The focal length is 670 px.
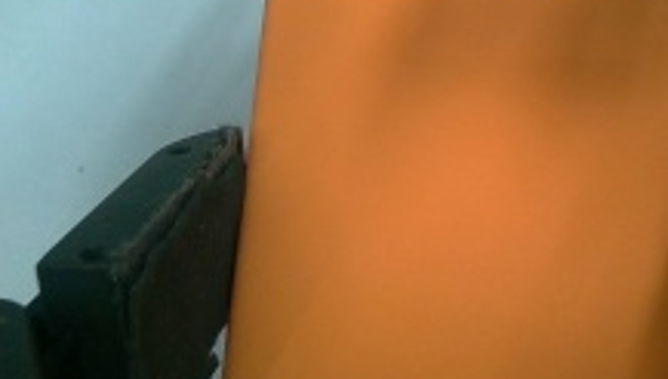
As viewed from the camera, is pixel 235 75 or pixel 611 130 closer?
pixel 611 130

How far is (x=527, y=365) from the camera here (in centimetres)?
8.4

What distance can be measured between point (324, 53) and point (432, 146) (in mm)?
24

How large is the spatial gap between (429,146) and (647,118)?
3.4 cm

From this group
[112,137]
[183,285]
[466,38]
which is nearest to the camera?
[183,285]

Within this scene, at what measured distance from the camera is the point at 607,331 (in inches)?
3.31

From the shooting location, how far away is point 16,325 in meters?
0.069

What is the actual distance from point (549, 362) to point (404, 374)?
1.8 cm

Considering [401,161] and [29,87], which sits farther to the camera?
[29,87]

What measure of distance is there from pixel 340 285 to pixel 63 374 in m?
0.033

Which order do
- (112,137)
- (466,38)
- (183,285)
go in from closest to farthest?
(183,285) → (466,38) → (112,137)

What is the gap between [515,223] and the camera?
3.56 inches

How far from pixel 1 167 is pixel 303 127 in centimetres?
13.3

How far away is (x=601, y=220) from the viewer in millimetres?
89

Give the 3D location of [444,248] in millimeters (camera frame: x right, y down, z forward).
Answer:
(15, 8, 90)

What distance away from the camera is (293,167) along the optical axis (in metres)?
0.097

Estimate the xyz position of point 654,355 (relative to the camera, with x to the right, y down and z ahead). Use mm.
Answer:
(41, 21, 82)

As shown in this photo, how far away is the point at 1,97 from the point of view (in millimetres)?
207

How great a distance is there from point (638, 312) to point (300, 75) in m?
0.059

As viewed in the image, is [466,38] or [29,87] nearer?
[466,38]

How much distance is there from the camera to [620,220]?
0.089 metres

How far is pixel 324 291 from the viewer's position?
0.294ft

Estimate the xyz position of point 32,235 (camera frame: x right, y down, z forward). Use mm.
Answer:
(-79, 12, 195)
